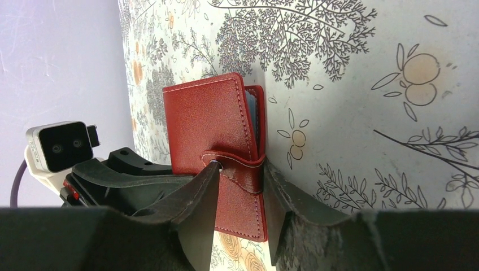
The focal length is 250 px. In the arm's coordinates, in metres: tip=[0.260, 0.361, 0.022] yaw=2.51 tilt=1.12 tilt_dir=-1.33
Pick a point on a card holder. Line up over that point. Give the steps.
Card holder: pixel (213, 107)
Spot straight below the gripper: (240, 168)
Error right in the picture ≈ -0.014 m
Error up in the picture ≈ 0.036 m
Picture right, in the arm's axes = (cos(yaw), sin(yaw)) = (cos(2.51), sin(2.51)) = (-0.807, 0.590)
Picture up, in the arm's axes = (-sin(yaw), cos(yaw)) = (-0.590, -0.807)
Move = error right × picture right + error up × picture up = -0.014 × (-0.807, 0.590) + 0.036 × (-0.590, -0.807) = (-0.010, -0.037) m
New position = tip + move = (0.260, 0.361) + (-0.010, -0.037) = (0.250, 0.324) m
Distance to move = √((-0.010)² + (-0.037)²) = 0.038 m
Lined up before the move (within 0.02 m)? 0.038 ≥ 0.02, so no
